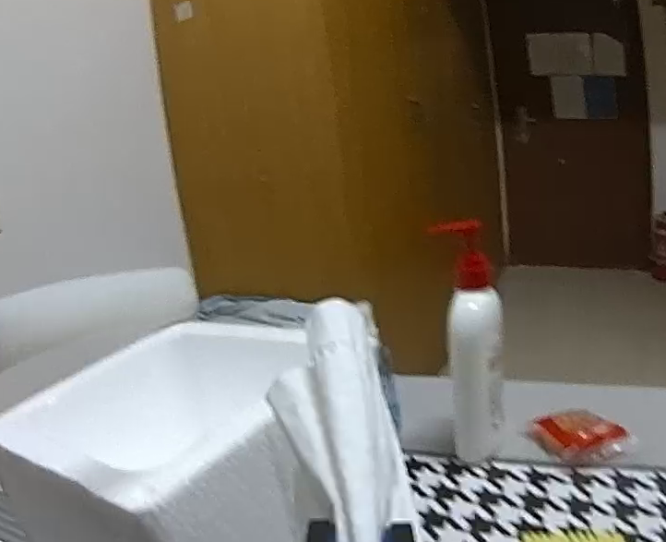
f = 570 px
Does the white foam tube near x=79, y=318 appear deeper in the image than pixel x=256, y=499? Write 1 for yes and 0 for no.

0

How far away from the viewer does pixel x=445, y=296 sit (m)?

2.457 m, roughly.

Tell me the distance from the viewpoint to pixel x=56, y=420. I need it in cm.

I'd say 30.7 cm.

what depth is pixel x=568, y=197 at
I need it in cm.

Pixel x=568, y=197 sits about 364.2 cm away.

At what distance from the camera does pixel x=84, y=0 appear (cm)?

The camera is 140.2 cm from pixel x=84, y=0.

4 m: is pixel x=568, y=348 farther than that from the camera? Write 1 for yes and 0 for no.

0

